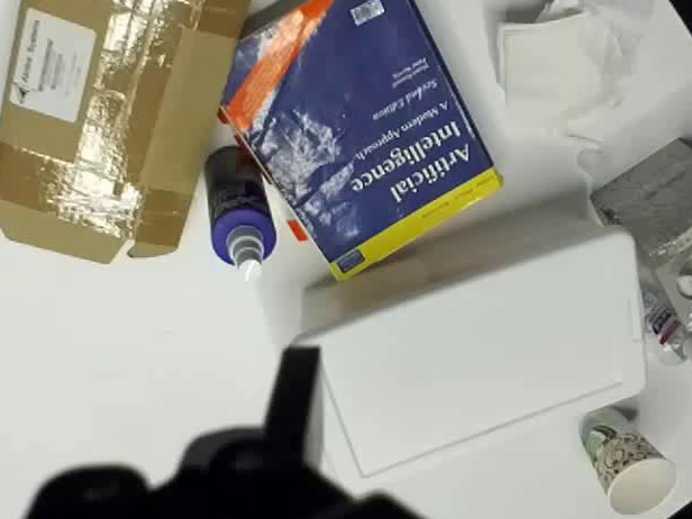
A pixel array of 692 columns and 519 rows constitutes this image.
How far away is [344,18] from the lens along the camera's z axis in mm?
676

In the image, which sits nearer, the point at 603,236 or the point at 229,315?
the point at 603,236

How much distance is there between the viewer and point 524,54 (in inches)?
28.43

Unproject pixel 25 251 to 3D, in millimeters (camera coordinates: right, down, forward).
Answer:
(-293, -7, 772)

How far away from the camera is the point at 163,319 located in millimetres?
830

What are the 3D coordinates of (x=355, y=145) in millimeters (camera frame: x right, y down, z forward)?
(9, -100, 729)

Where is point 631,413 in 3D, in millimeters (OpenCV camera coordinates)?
(360, 195, 1015)

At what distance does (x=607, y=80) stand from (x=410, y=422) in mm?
370

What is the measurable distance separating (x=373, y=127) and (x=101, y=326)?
0.335 meters

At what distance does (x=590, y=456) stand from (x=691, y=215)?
409 millimetres

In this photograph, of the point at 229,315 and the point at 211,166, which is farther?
the point at 229,315

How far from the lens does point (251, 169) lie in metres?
0.727

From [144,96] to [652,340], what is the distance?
1.943 feet

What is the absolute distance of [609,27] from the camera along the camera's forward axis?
707mm

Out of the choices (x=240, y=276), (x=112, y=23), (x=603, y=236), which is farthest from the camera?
(x=240, y=276)

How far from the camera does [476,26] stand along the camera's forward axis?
0.746 metres

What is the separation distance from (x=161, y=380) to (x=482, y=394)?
0.333m

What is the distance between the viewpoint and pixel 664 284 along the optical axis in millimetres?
752

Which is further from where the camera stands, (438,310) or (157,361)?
(157,361)

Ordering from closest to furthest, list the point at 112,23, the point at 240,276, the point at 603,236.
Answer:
1. the point at 112,23
2. the point at 603,236
3. the point at 240,276

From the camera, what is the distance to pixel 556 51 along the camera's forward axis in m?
0.718

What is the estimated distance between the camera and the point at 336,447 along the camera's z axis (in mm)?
779

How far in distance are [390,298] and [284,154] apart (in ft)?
0.515
